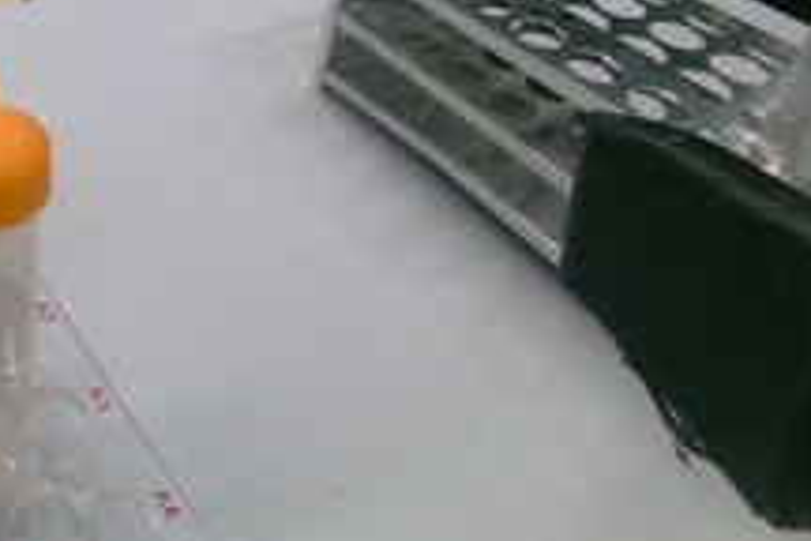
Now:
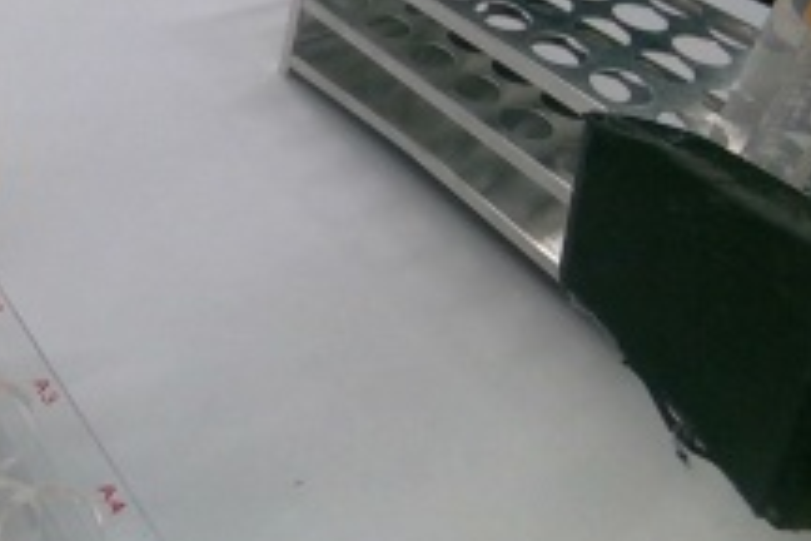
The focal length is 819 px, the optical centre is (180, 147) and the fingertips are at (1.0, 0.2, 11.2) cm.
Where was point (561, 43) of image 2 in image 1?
[597, 61]
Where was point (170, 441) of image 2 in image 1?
[212, 449]
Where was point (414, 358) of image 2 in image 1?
[450, 372]
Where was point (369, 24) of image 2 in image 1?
[403, 40]
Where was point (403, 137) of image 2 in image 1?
[437, 152]
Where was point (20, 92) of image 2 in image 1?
[64, 106]
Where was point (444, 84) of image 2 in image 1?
[478, 100]
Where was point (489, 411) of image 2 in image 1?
[524, 424]
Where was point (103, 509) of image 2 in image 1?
[158, 513]
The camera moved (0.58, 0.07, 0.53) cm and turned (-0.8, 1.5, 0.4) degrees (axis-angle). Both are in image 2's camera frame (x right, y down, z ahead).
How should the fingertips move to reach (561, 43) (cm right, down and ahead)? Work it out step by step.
In image 1: (597, 61)
Lens distortion: small
Without the rotation = (597, 61) rotated by (0.8, -1.5, -0.4) degrees = (570, 48)
Shift in x = 570 - 561 = 9 px, too small to triangulate
Depth by eye ≈ 26.8 cm
Right of the camera = (x - centre x) × depth / focal length = (561 - 180) × 26.8 / 819 = 12.5 cm
Down from the camera = (y - centre y) × depth / focal length = (43 - 147) × 26.8 / 819 = -3.4 cm
From the fingertips = (right, down, depth) - fingertips = (12.5, -3.4, 26.8) - (1.0, 0.2, 11.2) = (11.5, -3.6, 15.6) cm
If I closed now, would that point be between the fingertips? no
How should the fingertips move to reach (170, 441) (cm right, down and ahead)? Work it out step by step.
In image 1: (212, 449)
Lens distortion: small
Without the rotation = (212, 449) rotated by (0.8, -1.5, -0.4) degrees = (192, 436)
Shift in x = 192 - 170 = 22 px
Pixels from centre = 192 - 180 = 12 px
Depth = (focal length × move right - pixels from centre × move ahead) / shift = (819 × 0.58 - 12 × 0.53) / 22 = (475.02 - 6.36) / 22 = 468.66 / 22 = 21.3 cm
Right of the camera = (x - centre x) × depth / focal length = (170 - 180) × 21.3 / 819 = -0.3 cm
Down from the camera = (y - centre y) × depth / focal length = (441 - 147) × 21.3 / 819 = 7.6 cm
From the fingertips = (right, down, depth) - fingertips = (-0.3, 7.6, 21.3) - (1.0, 0.2, 11.2) = (-1.3, 7.4, 10.1) cm
If I closed now, would that point be between the fingertips? no
